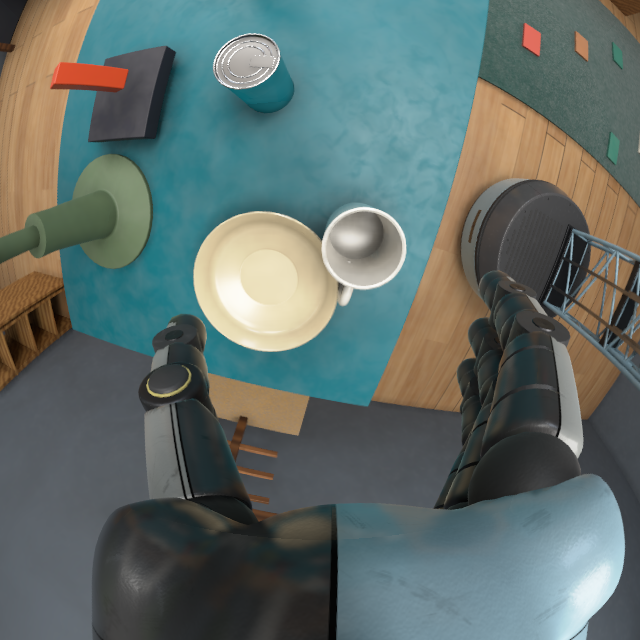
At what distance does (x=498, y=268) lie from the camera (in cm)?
83.6

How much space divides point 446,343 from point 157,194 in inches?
53.96

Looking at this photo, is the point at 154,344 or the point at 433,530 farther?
the point at 154,344

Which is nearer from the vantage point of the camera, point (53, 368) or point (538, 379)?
point (538, 379)

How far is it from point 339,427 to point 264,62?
1.370 m

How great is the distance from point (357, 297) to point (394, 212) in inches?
5.30

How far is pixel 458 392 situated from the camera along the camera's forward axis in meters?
1.490

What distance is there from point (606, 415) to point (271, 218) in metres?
3.062

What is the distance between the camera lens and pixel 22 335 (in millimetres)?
984

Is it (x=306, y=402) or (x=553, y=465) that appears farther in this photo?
(x=306, y=402)

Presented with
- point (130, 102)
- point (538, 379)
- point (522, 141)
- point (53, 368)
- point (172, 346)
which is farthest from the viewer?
point (53, 368)

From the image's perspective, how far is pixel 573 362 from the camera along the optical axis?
1.375m

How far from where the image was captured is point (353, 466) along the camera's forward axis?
1.111 meters

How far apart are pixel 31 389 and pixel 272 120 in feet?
5.442

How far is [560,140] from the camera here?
2.590 feet

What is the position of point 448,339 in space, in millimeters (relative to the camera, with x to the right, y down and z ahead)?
(655, 99, 1323)

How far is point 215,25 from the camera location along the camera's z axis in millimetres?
216

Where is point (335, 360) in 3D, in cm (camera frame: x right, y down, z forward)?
(2.6, 6.8, 46.4)

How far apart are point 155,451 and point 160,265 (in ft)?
1.335

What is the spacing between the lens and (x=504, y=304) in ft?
0.339

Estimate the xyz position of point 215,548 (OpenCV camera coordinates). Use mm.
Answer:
(-15, 33, 29)

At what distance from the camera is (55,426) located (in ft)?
2.582

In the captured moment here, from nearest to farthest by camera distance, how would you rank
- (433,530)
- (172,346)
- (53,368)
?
(433,530), (172,346), (53,368)
